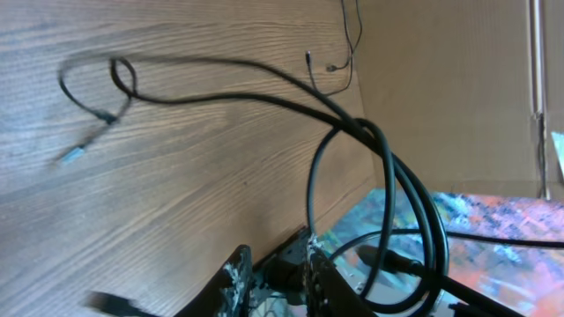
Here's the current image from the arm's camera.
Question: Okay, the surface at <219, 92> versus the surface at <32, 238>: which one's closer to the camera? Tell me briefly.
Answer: Should be the surface at <32, 238>.

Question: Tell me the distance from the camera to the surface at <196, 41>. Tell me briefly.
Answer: I'd estimate 51.6 cm.

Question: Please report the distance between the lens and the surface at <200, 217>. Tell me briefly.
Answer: About 51.5 cm.

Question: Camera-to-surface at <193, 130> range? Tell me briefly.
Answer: It's about 50.8 cm away.

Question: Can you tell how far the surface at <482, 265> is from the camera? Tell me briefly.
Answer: 87.7 cm, roughly.

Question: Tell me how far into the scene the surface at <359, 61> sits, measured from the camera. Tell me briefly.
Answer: It's 89.9 cm away.

